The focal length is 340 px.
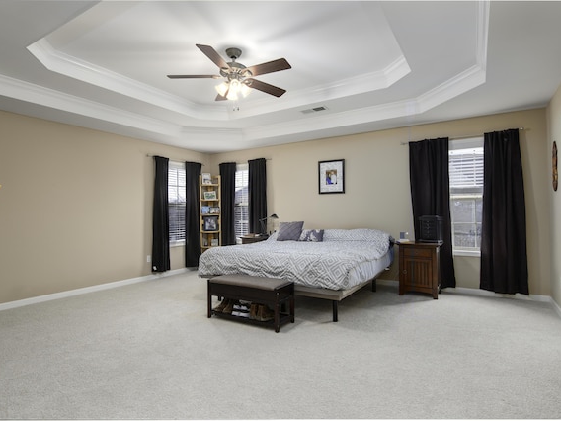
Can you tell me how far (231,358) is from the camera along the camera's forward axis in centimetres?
276

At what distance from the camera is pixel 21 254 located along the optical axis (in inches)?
174

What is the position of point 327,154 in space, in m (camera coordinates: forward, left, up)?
(6.14, -0.83, 0.99)

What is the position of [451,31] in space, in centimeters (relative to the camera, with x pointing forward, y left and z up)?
(307, -151, 158)

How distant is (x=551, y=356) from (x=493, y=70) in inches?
103

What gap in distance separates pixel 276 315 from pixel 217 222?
399 cm

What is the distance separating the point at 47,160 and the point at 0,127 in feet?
2.13

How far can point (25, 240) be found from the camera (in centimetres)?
448

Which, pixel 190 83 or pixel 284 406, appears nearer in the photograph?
pixel 284 406

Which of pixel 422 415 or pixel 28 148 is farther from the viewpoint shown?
pixel 28 148

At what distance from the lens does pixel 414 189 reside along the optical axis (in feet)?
17.2

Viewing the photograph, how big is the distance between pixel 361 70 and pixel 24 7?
11.1 feet

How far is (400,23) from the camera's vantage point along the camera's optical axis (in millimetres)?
2863

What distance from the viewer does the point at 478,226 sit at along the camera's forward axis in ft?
16.3

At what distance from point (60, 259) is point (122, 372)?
308 centimetres

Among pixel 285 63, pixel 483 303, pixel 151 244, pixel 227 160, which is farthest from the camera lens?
pixel 227 160

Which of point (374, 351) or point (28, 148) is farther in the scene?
point (28, 148)

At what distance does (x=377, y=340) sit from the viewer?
3.13 metres

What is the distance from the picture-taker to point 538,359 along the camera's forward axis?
107 inches

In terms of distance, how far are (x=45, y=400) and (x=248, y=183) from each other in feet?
17.0

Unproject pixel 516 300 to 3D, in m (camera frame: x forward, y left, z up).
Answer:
(4.50, -3.03, -1.16)

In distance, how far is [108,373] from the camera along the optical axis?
252cm

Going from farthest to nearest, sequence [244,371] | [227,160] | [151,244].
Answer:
[227,160] → [151,244] → [244,371]
